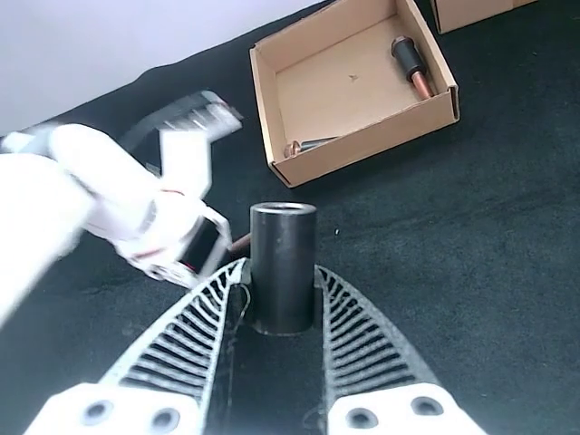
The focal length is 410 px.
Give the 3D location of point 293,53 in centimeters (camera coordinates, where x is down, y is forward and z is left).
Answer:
(-16.2, 42.2, -0.6)

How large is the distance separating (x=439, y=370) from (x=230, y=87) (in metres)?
0.357

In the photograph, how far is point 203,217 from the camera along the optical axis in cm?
27.2

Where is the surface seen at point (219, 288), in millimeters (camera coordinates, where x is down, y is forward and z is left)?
(22, 119, 19)

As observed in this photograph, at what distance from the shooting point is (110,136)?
0.532 m

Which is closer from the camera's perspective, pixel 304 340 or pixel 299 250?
pixel 299 250

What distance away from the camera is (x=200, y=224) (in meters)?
0.270

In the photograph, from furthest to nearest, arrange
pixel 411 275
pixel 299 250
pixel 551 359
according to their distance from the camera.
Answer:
pixel 411 275
pixel 551 359
pixel 299 250

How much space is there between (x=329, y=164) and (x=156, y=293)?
200mm

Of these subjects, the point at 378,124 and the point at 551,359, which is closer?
the point at 551,359

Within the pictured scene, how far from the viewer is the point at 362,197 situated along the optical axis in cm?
34.2

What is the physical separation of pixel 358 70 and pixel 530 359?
278 mm

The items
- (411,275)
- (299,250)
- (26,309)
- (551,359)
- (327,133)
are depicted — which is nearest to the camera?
(299,250)

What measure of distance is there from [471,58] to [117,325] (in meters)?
0.396

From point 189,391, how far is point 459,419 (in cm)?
5.1

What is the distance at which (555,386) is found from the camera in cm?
22.6

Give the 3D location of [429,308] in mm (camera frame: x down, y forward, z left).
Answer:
(65, 278, -95)

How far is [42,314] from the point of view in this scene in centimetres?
43.9

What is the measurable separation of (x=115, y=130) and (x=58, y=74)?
121 millimetres

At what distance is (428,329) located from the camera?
272 mm

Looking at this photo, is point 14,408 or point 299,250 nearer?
point 299,250

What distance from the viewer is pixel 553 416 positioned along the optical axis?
8.69 inches

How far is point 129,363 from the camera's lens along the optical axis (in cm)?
8.6
